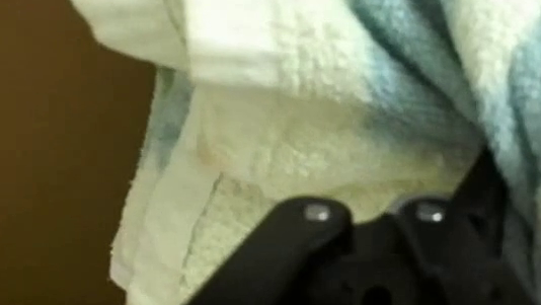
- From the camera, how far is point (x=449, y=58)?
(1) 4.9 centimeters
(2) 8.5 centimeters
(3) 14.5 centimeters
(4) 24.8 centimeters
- (3) 14.5 centimeters
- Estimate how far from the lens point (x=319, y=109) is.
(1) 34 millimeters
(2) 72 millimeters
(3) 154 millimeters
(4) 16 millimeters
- (3) 154 millimeters
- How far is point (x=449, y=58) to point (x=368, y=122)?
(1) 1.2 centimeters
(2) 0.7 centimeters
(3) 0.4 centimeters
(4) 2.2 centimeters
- (4) 2.2 centimeters
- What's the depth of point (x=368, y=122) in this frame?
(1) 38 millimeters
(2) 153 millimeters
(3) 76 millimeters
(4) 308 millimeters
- (2) 153 millimeters
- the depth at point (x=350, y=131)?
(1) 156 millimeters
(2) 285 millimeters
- (1) 156 millimeters
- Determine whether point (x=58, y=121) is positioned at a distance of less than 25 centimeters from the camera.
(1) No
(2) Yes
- (1) No
